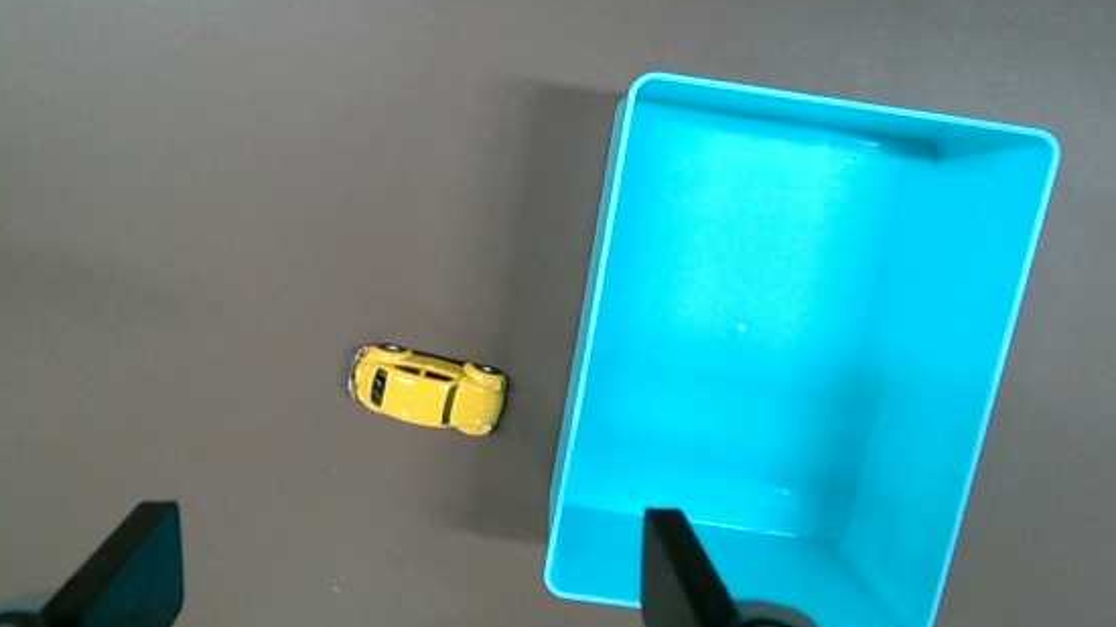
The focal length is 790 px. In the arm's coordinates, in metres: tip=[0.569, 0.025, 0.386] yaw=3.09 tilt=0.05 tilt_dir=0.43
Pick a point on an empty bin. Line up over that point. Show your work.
Empty bin: pixel (774, 337)
Spot straight below the gripper: (473, 247)
Error right in the picture ≈ 0.212 m
Error up in the picture ≈ -0.066 m
Picture right, in the arm's axes = (cos(yaw), sin(yaw)) = (cos(3.09), sin(3.09)) = (-0.999, 0.052)
Picture up, in the arm's axes = (-sin(yaw), cos(yaw)) = (-0.052, -0.999)
Move = error right × picture right + error up × picture up = 0.212 × (-0.999, 0.052) + (-0.066) × (-0.052, -0.999) = (-0.208, 0.077) m
New position = tip + move = (0.569, 0.025) + (-0.208, 0.077) = (0.361, 0.102) m
Distance to move = √((-0.208)² + 0.077²) = 0.222 m
Lined up before moving (within 0.02 m)? 0.222 ≥ 0.02, so no
